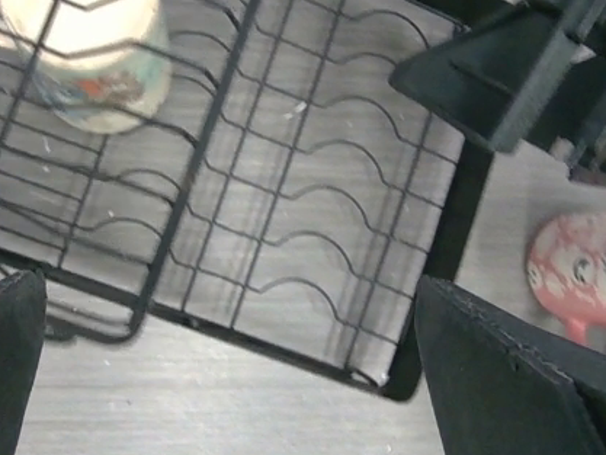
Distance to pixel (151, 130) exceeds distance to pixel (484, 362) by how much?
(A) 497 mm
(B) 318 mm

B

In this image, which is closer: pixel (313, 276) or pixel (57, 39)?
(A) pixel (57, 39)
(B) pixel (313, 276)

A

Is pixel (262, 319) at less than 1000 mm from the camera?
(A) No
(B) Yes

B

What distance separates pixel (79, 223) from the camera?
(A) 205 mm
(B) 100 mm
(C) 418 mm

C

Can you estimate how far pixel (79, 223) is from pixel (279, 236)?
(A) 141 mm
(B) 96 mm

A

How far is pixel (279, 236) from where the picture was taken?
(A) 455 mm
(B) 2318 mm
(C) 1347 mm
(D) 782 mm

A

